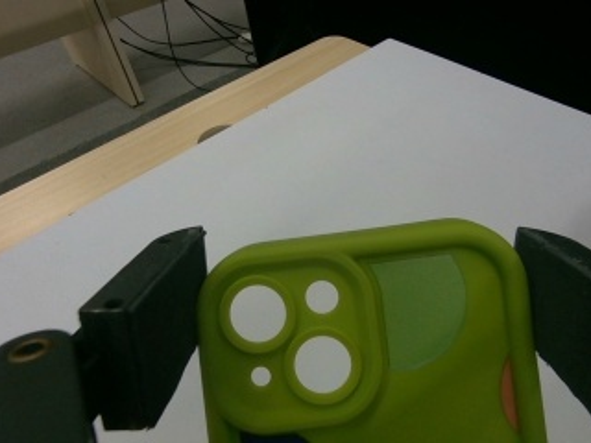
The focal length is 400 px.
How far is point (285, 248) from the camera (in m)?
0.09
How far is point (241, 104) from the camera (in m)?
0.45
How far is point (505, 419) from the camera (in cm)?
8.3
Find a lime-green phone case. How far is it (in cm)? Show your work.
Position in the image: (366, 346)
Opposite edges: (198, 331), (530, 331)
Size in the image = 530 − 198 = 332 px
Physical size ≈ 7.0 cm
Depth = focal length × physical size / size in the image = 400 × 7.0 / 332 = 8.4 cm
